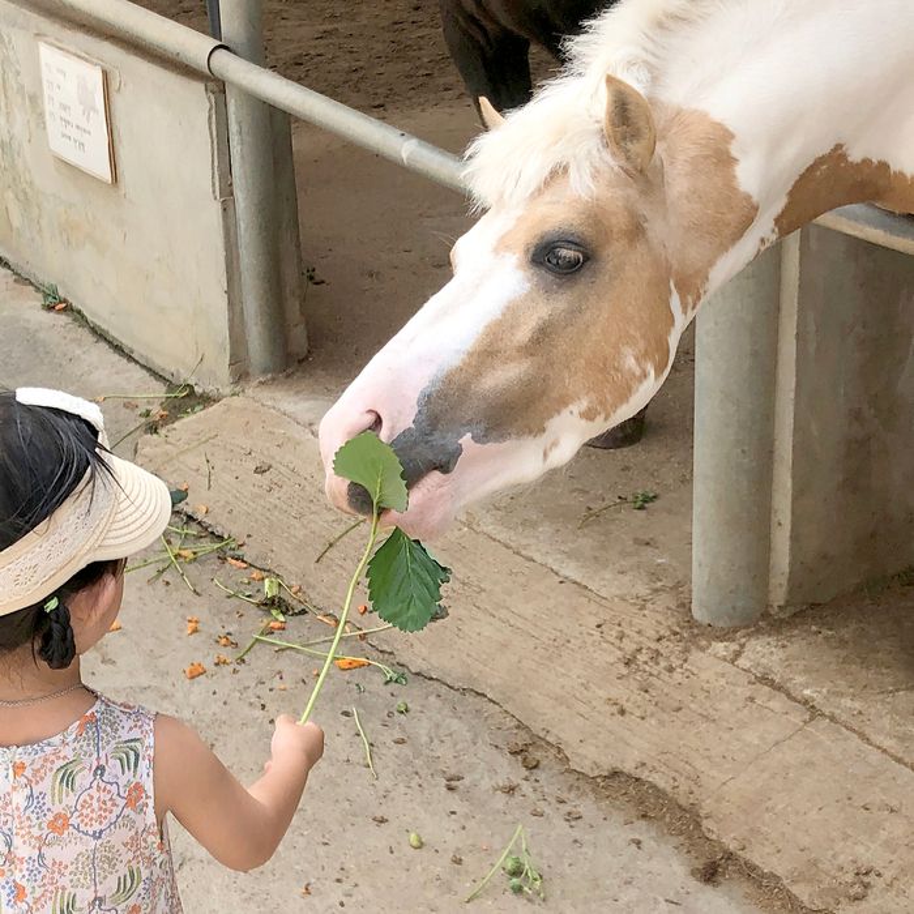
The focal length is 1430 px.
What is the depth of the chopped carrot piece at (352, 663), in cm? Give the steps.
Edges: (334, 663), (370, 663)
Physical size: about 7.9 cm
Apparent size = 370 - 334 = 36 px
Distance = focal length * physical size / apparent size = 1430 * 7.9 / 36 = 313.8 cm
